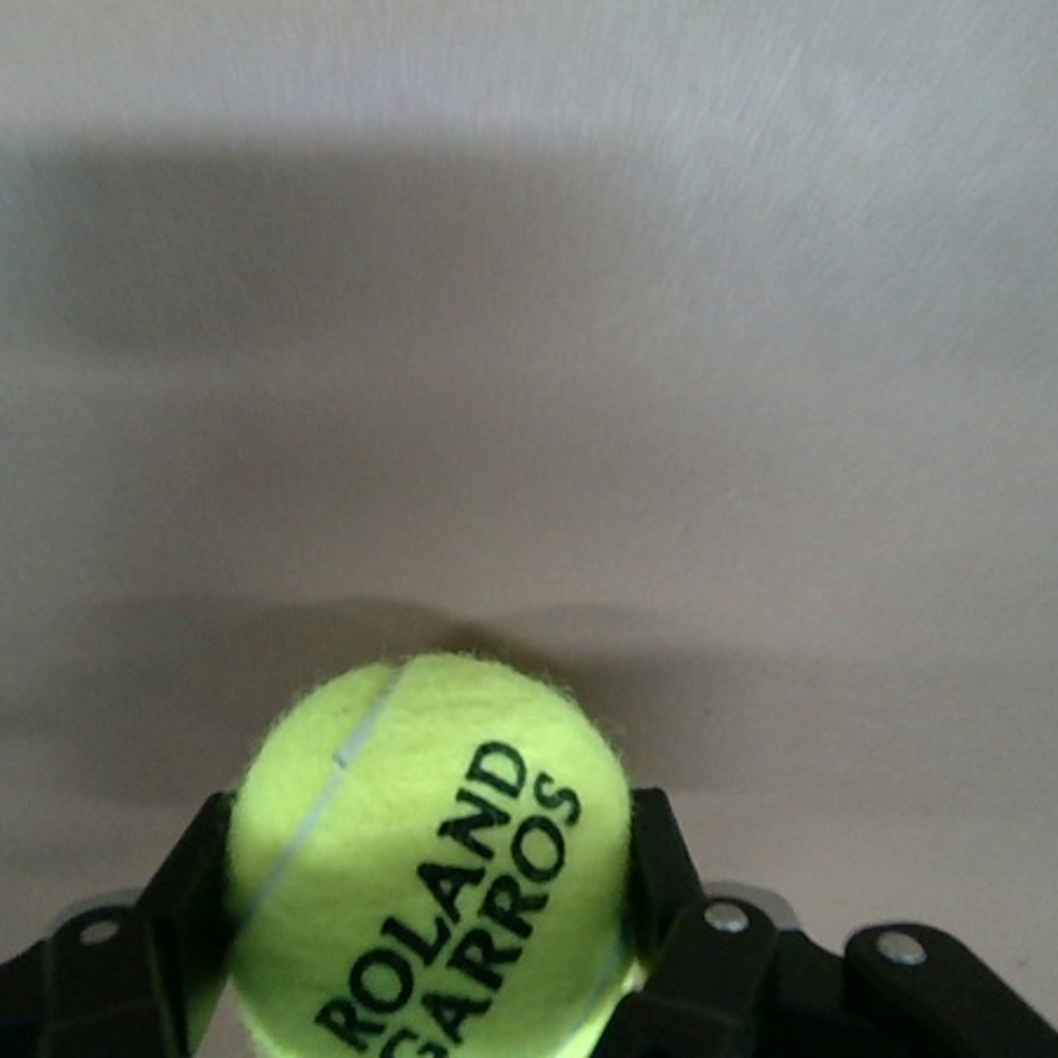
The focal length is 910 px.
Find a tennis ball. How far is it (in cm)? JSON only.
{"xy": [427, 846], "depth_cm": 12.4}
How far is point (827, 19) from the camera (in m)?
0.136
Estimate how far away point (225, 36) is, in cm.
13.6
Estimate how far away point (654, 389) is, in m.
0.154
